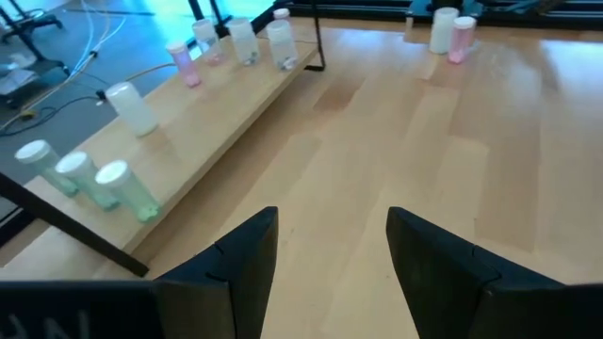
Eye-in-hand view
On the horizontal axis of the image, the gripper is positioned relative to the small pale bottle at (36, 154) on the right.
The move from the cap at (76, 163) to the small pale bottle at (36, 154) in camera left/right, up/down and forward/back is 6 cm to the left, 1 cm up and 2 cm forward.
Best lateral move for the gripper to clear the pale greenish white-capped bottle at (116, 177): right.
